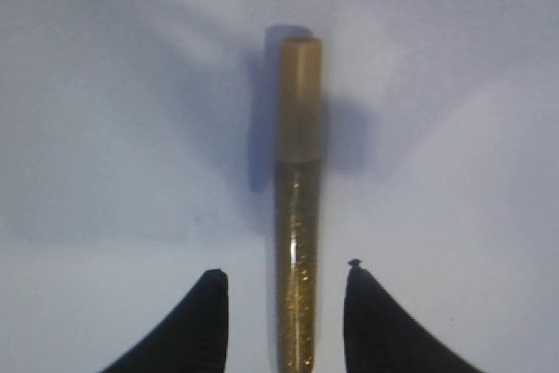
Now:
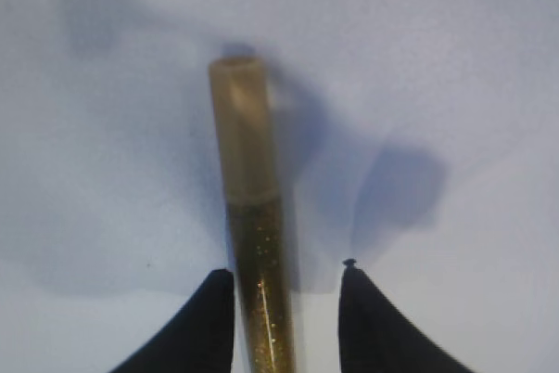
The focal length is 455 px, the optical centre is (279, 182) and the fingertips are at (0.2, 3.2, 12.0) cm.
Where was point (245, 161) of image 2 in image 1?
[297, 127]
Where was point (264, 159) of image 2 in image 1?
[313, 125]
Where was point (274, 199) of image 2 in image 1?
[316, 160]
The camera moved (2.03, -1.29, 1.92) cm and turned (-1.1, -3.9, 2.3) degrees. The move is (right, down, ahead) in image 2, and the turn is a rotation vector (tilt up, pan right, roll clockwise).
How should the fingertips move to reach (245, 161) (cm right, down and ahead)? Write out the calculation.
In image 1: (297, 127)
Lens distortion: small
Corrected for the turn = (297, 127) rotated by (1.1, 3.9, -2.3) degrees = (326, 117)
Shift in x = 326 − 245 = 81 px
Pixels from centre = 326 − 279 = 47 px
Depth = (focal length × move right − pixels from centre × move ahead) ÷ shift = (455 × 2.03 − 47 × 1.92) ÷ 81 = (923.65 − 90.24) ÷ 81 = 833.41 ÷ 81 = 10.3 cm
Right of the camera = (x − centre x) × depth ÷ focal length = (245 − 279) × 10.3 ÷ 455 = -0.8 cm
Down from the camera = (y − centre y) × depth ÷ focal length = (161 − 182) × 10.3 ÷ 455 = -0.5 cm
From the fingertips = (right, down, depth) − fingertips = (-0.8, -0.5, 10.3) − (0.2, 3.2, 12.0) = (-1.0, -3.7, -1.7) cm
Would the fingertips close on that exact spot? no
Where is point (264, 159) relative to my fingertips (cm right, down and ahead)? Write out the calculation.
In image 1: (313, 125)
Lens distortion: small
Corrected for the turn = (313, 125) rotated by (1.1, 3.9, -2.3) degrees = (342, 114)
Shift in x = 342 − 264 = 78 px
Pixels from centre = 342 − 279 = 63 px
Depth = (focal length × move right − pixels from centre × move ahead) ÷ shift = (455 × 2.03 − 63 × 1.92) ÷ 78 = (923.65 − 120.96) ÷ 78 = 802.69 ÷ 78 = 10.3 cm
Right of the camera = (x − centre x) × depth ÷ focal length = (264 − 279) × 10.3 ÷ 455 = -0.3 cm
Down from the camera = (y − centre y) × depth ÷ focal length = (159 − 182) × 10.3 ÷ 455 = -0.5 cm
From the fingertips = (right, down, depth) − fingertips = (-0.3, -0.5, 10.3) − (0.2, 3.2, 12.0) = (-0.5, -3.7, -1.7) cm
Would the fingertips close on that exact spot? no
